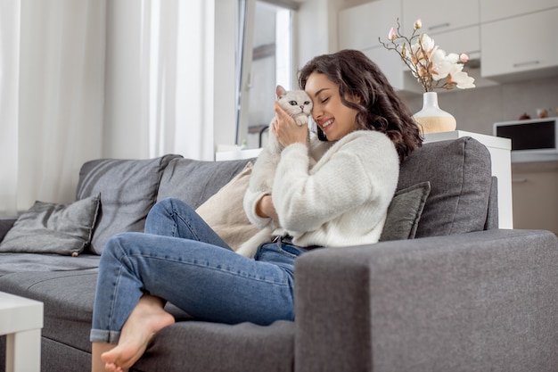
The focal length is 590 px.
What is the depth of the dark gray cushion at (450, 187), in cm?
147.9
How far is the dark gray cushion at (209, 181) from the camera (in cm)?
239.1
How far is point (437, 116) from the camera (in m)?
1.997
